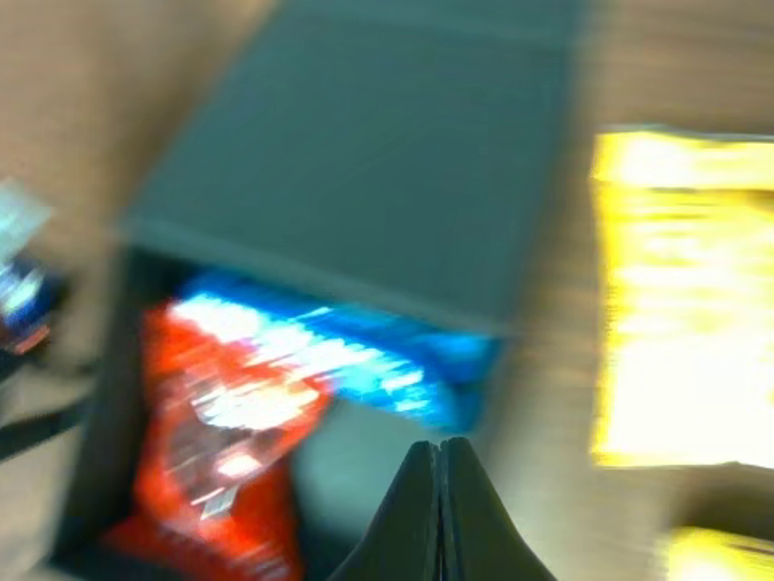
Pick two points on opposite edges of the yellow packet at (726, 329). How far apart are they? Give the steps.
True size ≈ 16.1 cm
Edge pixels: (717, 461), (740, 138)
Size in the image = √((740 − 717)² + (461 − 138)²) = 324 px
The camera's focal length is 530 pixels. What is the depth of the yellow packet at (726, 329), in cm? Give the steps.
Distance = focal length × true size ÷ size in the image = 530 × 16.1 ÷ 324 = 26.3 cm
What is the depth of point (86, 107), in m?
0.36
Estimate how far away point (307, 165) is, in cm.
26.8
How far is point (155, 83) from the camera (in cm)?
34.9
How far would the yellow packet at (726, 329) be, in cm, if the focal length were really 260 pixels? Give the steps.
Distance = focal length × true size ÷ size in the image = 260 × 16.1 ÷ 324 = 12.9 cm
